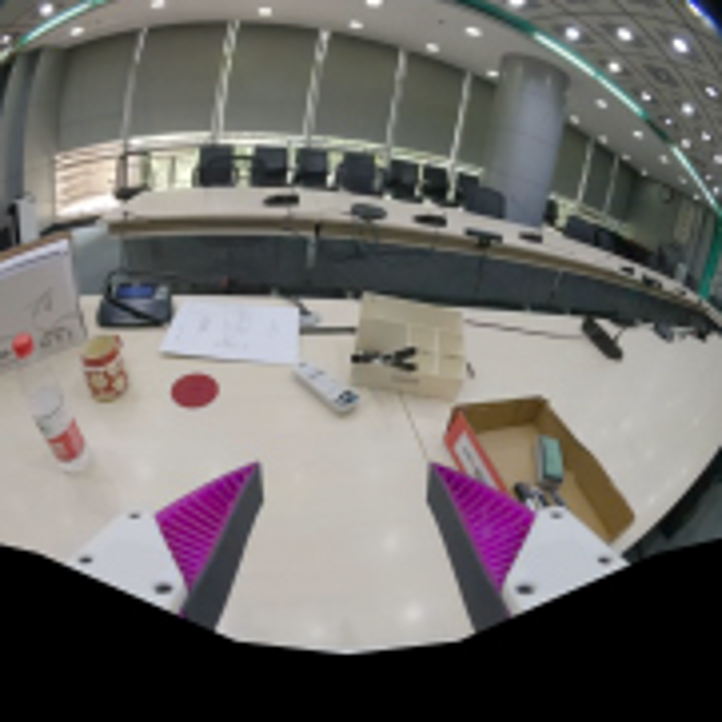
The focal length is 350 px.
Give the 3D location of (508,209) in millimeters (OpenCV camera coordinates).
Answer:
(1923, -1914, 3893)

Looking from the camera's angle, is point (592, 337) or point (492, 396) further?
point (592, 337)

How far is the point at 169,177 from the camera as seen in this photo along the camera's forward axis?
3.937 metres

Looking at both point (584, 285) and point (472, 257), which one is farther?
point (584, 285)

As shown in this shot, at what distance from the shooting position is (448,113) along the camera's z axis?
4.790 metres

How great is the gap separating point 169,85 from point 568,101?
21.249 feet

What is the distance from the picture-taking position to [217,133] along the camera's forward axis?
12.668 ft

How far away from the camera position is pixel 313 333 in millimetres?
784

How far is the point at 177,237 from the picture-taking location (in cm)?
177.3

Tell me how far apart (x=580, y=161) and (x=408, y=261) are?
22.659ft

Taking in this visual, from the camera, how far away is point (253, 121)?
3.964 meters

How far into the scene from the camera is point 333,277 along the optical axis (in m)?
2.171

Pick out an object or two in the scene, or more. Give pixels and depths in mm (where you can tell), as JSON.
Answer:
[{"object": "pink-and-white carton", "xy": [25, 305]}, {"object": "open cardboard box", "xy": [540, 476], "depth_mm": 508}, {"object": "white table", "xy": [321, 492], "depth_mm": 461}, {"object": "cup", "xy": [105, 368], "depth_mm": 468}, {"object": "red round disc", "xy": [193, 392], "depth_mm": 566}]

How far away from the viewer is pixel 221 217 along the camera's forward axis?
1607 mm

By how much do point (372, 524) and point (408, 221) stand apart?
6.169 feet

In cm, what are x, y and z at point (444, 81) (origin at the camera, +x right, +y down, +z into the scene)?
(150.2, -472.4, 437.6)

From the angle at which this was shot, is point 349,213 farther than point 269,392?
Yes

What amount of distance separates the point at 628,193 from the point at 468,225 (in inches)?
349.27
